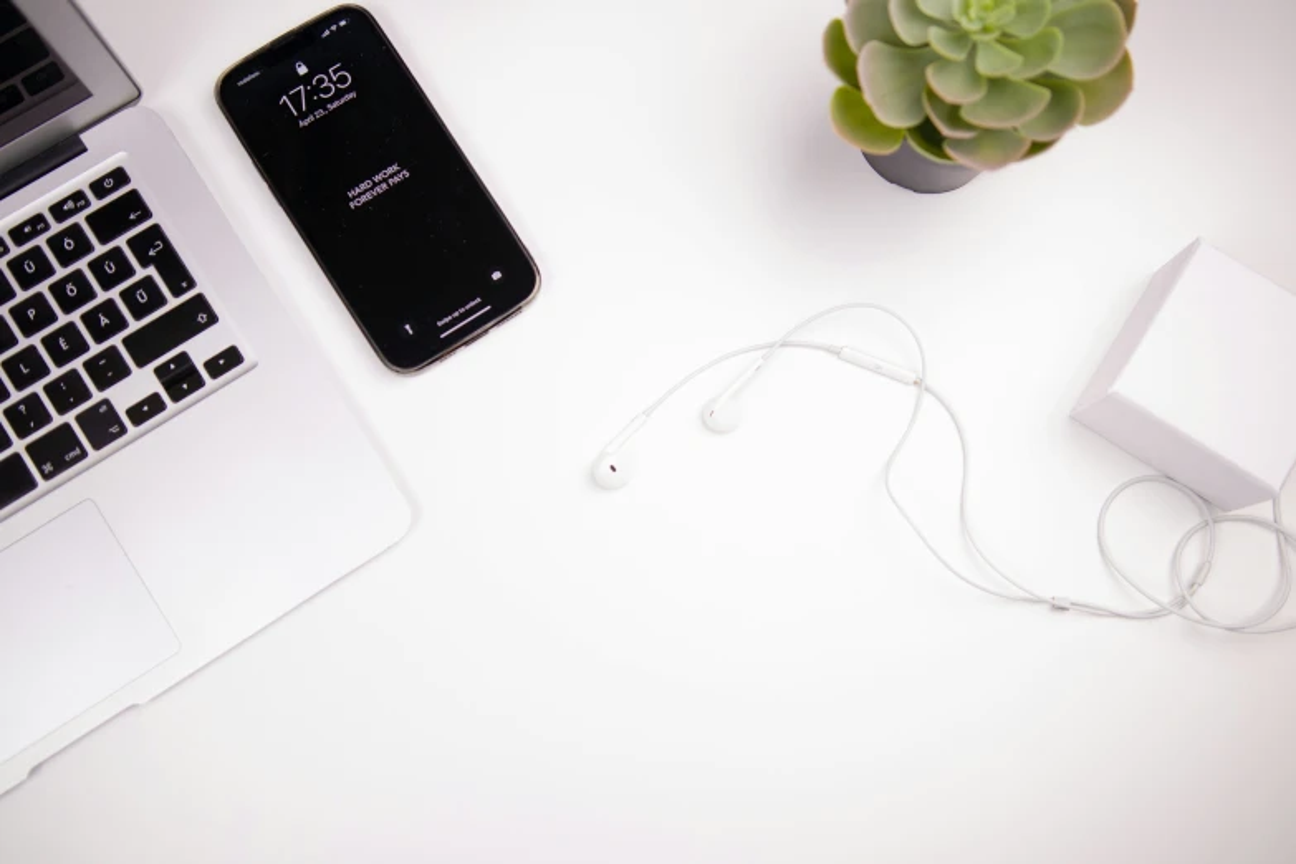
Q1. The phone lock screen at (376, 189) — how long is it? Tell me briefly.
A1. 0.147 m or so.

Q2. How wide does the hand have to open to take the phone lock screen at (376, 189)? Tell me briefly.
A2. Maybe 0.074 m.

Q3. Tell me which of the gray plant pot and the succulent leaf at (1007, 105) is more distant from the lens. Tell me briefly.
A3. The gray plant pot.

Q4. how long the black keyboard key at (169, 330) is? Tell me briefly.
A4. around 0.037 m

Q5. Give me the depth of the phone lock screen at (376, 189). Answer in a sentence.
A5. It's 0.424 m away.

